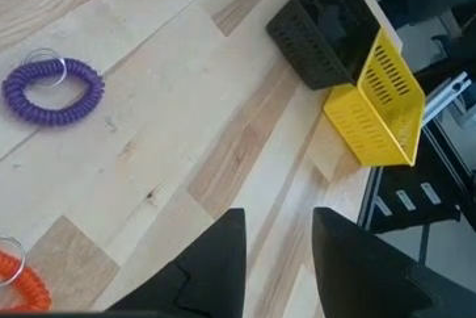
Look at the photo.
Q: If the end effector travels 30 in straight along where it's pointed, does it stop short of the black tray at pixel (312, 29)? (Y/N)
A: N.
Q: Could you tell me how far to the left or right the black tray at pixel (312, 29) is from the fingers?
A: Right 5.5 cm.
